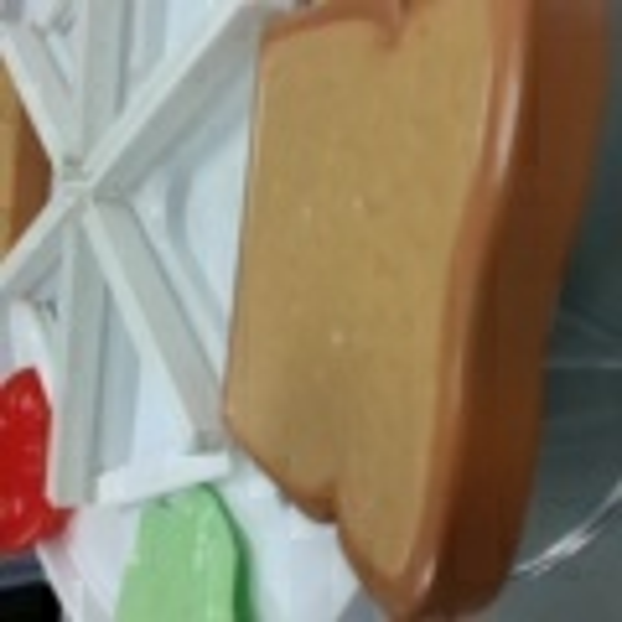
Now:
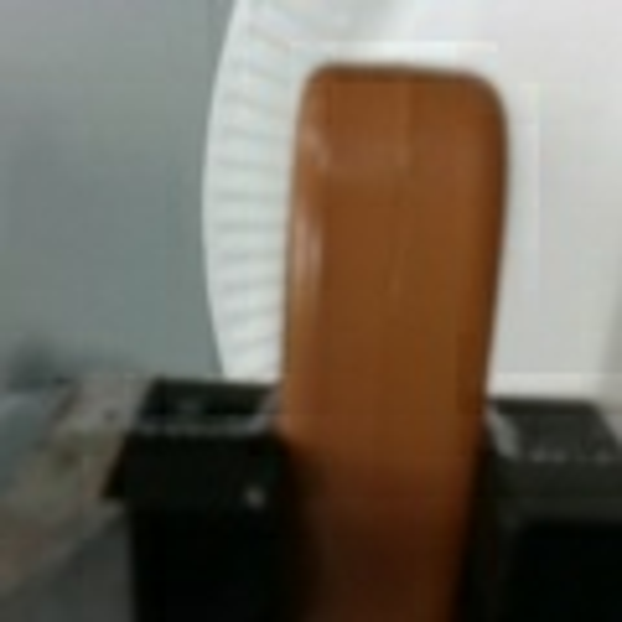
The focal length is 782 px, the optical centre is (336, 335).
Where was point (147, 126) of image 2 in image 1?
out of view
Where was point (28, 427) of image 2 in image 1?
out of view
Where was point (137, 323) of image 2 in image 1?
out of view
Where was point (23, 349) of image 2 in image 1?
out of view
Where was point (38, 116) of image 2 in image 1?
out of view
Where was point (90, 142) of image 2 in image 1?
out of view
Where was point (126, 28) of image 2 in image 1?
out of view
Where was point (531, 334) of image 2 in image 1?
out of view
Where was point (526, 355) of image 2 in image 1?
out of view
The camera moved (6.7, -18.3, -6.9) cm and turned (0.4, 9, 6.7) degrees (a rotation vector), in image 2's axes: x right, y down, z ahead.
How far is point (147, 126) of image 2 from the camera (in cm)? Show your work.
Same point in image 1: out of view, so can't triangulate
Estimated depth ≈ 28.3 cm
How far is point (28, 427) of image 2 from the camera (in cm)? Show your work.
Same point in image 1: out of view, so can't triangulate
Estimated depth ≈ 32.1 cm
